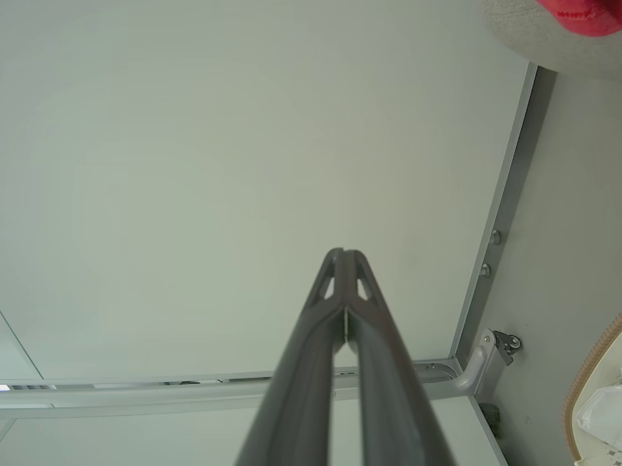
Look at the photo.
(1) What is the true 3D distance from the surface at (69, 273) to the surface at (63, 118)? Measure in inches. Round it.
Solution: Best guess: 14 in.
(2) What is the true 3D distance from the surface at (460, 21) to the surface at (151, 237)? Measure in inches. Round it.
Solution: Best guess: 29 in.
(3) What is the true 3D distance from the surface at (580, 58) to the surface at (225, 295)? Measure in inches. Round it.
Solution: Best guess: 30 in.
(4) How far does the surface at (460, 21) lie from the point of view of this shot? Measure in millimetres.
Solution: The depth is 518 mm.
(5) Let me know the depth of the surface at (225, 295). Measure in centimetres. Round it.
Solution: The camera is 79 cm from the surface at (225, 295).
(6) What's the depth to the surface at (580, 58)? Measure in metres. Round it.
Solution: About 0.23 m from the camera.
